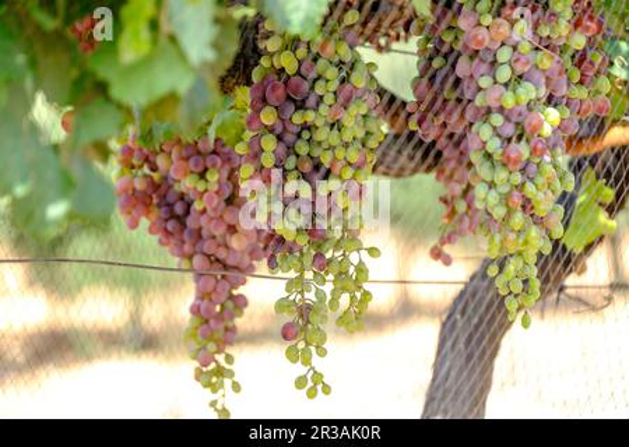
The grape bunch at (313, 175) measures 0.14 metres across.
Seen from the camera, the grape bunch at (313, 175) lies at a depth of 1.78 metres.
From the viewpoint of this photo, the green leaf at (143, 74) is 1.25 metres away.
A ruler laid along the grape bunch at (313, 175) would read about 0.40 metres.
